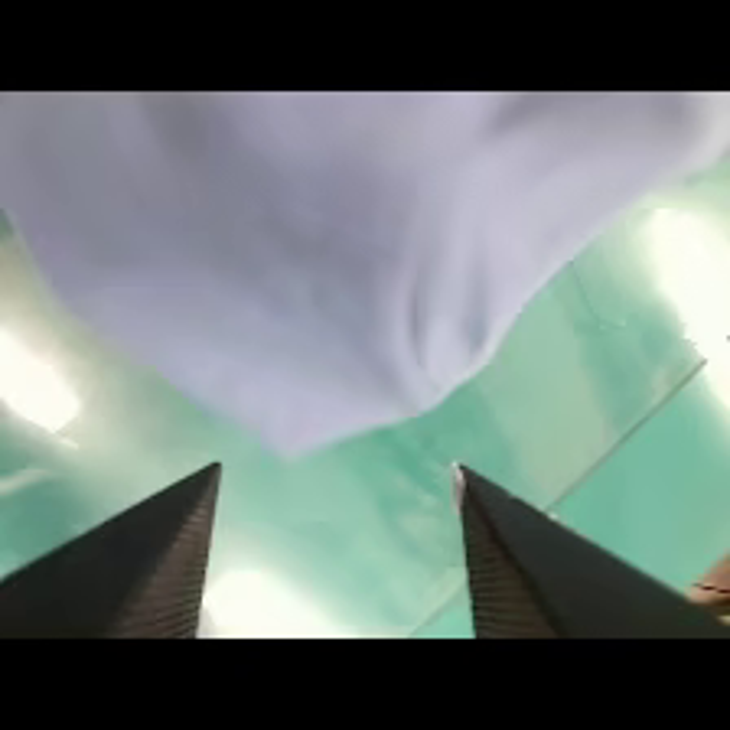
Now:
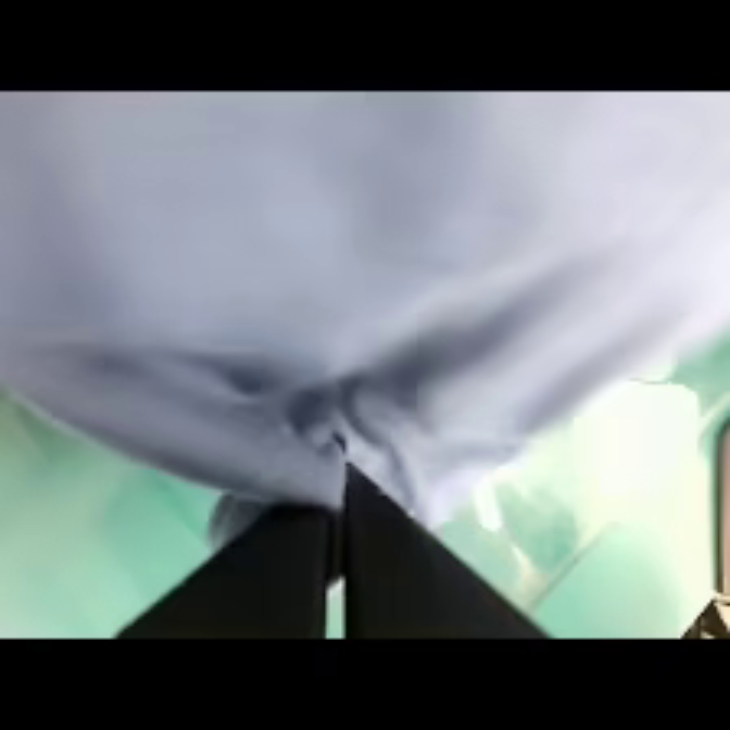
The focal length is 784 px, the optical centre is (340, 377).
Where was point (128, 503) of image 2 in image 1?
[220, 416]
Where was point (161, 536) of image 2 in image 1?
[249, 436]
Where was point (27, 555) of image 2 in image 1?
[157, 456]
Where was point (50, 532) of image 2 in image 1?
[169, 440]
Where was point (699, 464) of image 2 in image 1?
out of view
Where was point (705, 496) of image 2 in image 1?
out of view
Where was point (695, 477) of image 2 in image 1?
out of view
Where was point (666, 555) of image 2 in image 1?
out of view
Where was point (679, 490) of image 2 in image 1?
out of view
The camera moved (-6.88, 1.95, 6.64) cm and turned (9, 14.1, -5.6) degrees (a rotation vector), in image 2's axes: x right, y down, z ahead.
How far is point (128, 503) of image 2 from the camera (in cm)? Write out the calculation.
Match in image 1: (220, 416)
Lens distortion: small
Corrected for the turn = (220, 416) rotated by (-9, -14.1, 5.6) degrees = (-4, 526)
Disparity in x = -4 - 128 = -132 px
Pixels from centre = -4 - 340 = -344 px
Depth = (focal length · move right - pixels from centre · move ahead) / disparity = (784 · (-6.88) - (-344) · 6.64) / (-132) = (-5393.92 - (-2284.16)) / (-132) = -3109.76 / (-132) = 23.6 cm
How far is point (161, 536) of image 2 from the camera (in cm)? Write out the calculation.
Match in image 1: (249, 436)
Lens distortion: small
Corrected for the turn = (249, 436) rotated by (-9, -14.1, 5.6) degrees = (26, 551)
Disparity in x = 26 - 161 = -135 px
Pixels from centre = 26 - 340 = -314 px
Depth = (focal length · move right - pixels from centre · move ahead) / disparity = (784 · (-6.88) - (-314) · 6.64) / (-135) = (-5393.92 - (-2084.96)) / (-135) = -3308.96 / (-135) = 24.5 cm
